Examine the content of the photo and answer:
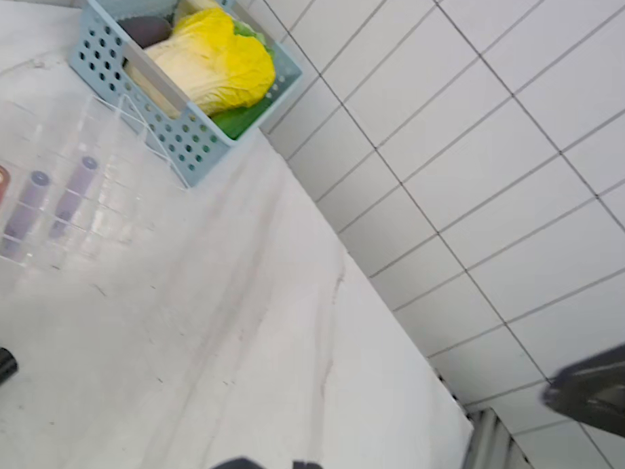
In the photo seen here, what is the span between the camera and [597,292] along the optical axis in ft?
2.05

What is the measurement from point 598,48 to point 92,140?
0.54m

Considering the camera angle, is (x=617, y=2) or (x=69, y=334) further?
(x=617, y=2)

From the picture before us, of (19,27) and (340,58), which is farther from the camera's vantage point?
(340,58)

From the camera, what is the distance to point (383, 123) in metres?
0.68

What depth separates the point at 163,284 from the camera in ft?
1.33

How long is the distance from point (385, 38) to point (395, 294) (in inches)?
13.54

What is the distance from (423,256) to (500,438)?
0.813 ft

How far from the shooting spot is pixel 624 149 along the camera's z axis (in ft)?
1.91

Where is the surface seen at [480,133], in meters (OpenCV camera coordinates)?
(0.200, -0.119, 0.638)

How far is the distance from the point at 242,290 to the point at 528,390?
0.43 metres

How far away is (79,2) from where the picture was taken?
1.767 feet

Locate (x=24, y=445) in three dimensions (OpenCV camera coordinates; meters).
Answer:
(-0.181, 0.127, 0.257)

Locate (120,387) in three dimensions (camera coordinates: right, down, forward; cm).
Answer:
(-14.5, 11.0, 32.5)

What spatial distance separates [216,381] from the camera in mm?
395

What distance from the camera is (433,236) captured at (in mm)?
691

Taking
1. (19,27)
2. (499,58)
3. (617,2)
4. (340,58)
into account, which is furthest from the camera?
(340,58)

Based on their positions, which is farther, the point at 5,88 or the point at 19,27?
the point at 19,27

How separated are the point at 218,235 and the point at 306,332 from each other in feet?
0.46

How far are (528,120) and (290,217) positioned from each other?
297 mm

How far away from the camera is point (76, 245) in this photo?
1.163ft

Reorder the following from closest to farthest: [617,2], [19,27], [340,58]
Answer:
[19,27] < [617,2] < [340,58]

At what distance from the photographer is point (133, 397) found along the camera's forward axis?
328 millimetres
